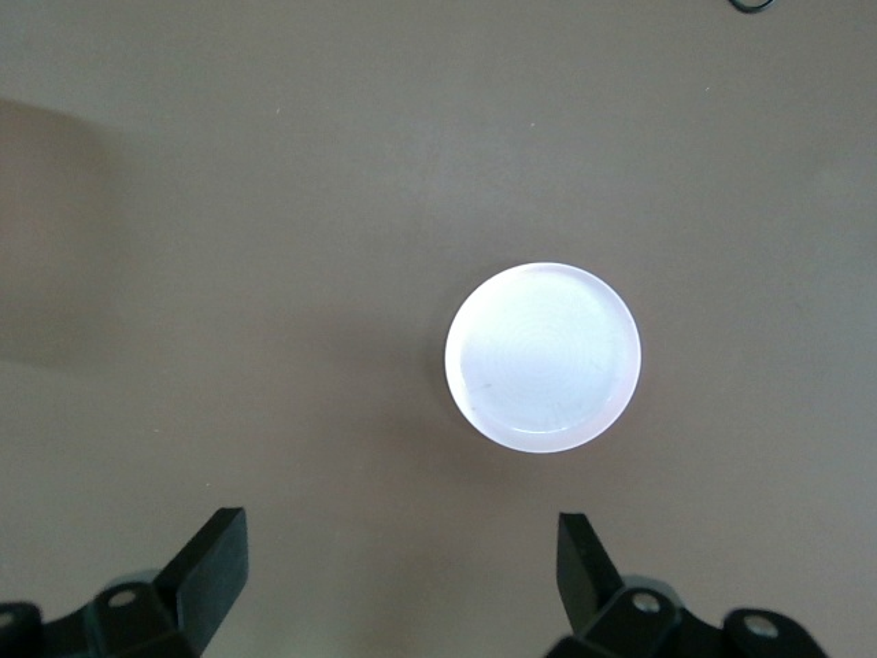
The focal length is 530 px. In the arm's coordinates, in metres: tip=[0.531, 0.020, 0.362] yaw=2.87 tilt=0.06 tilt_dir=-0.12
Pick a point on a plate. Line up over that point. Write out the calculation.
Plate: at (543, 355)
Going straight down, the gripper lands at: (449, 347)
Offset right in the image ≈ 0.092 m
Offset up in the image ≈ -0.010 m
Image right, in the arm's axes = (cos(yaw), sin(yaw)) = (cos(2.87), sin(2.87)) = (-0.963, 0.268)
Image up, in the arm's axes = (-sin(yaw), cos(yaw)) = (-0.268, -0.963)
Move = offset right × image right + offset up × image up = 0.092 × (-0.963, 0.268) + (-0.010) × (-0.268, -0.963) = (-0.086, 0.034) m
Goal = tip + move = (0.531, 0.020) + (-0.086, 0.034) = (0.445, 0.054) m
Length of the move = √((-0.086)² + 0.034²) = 0.092 m
Lined up to begin with (within 0.02 m)? 0.092 ≥ 0.02, so no
